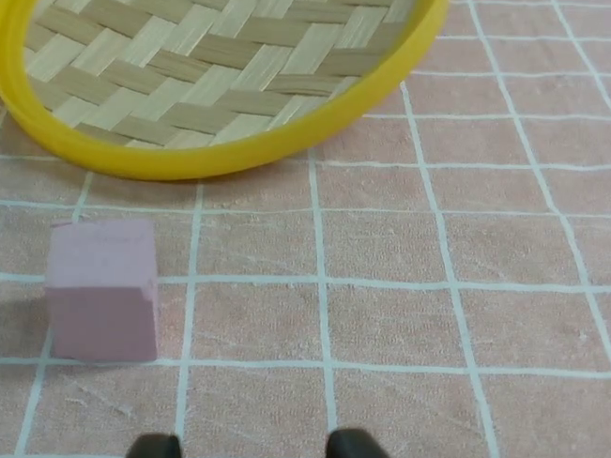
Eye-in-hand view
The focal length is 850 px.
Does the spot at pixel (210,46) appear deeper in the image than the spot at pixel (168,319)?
yes
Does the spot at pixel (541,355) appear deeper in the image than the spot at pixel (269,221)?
no
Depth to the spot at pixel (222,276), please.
about 32 cm
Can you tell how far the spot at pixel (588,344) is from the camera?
about 30 cm
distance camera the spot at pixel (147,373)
about 28 cm
